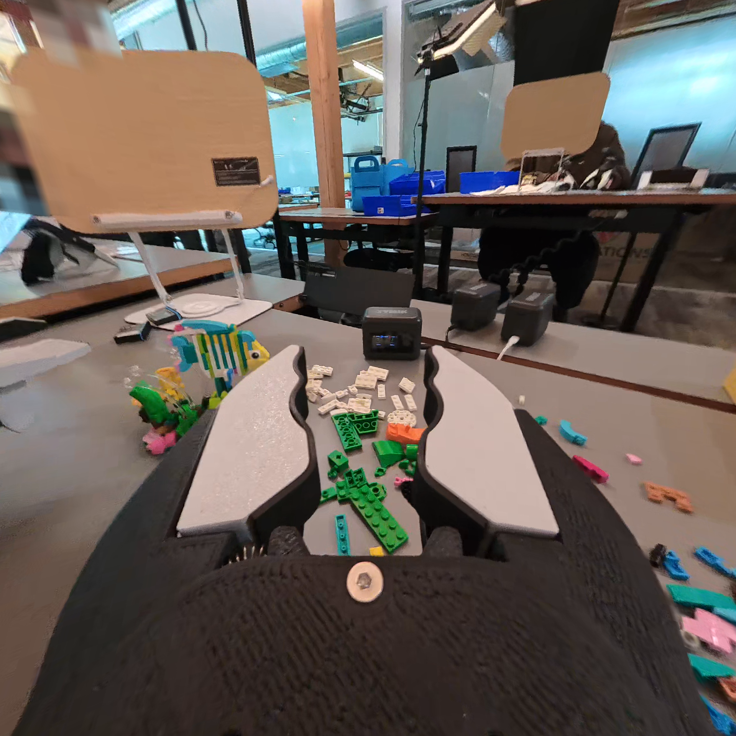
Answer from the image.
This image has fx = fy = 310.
[INFO] spatial distance the spot at pixel (545, 108) to the spot at pixel (397, 355) (millimetres): 1388
[INFO] the spot at pixel (474, 101) camera distance (millimetres): 3016
[INFO] the spot at pixel (255, 611) depth from viewpoint (millimetres): 46
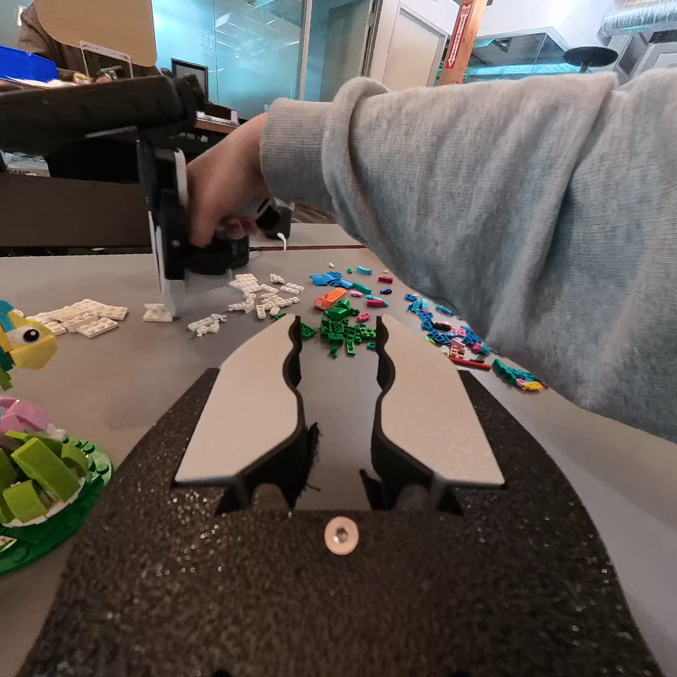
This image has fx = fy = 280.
[INFO] spatial distance the spot at pixel (49, 283) to the spot at pixel (169, 291) (millimetres): 156
[INFO] the spot at pixel (259, 92) camera distance (millimetres): 3225
[INFO] the spot at pixel (668, 412) depth from viewpoint (millimetres): 118
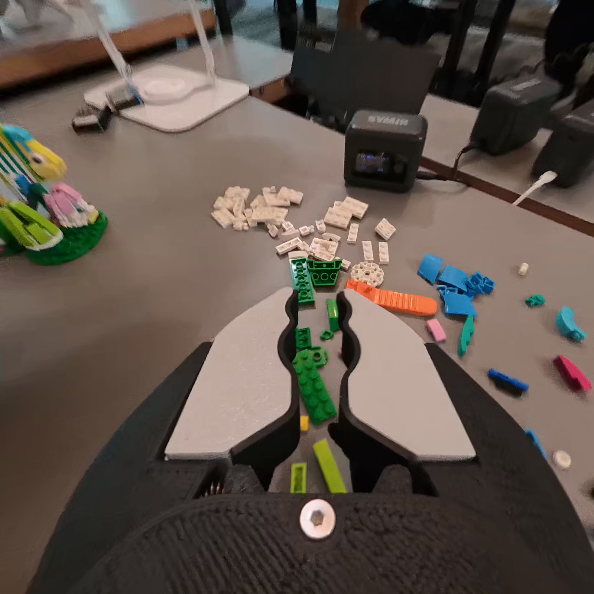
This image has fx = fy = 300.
[INFO] spatial distance the spot at pixel (112, 340) to the spot at pixel (187, 96) (millimetres): 426
[INFO] the spot at pixel (197, 350) camera distance (millimetres): 95
[INFO] the spot at pixel (458, 547) depth from viewpoint (millimetres): 42
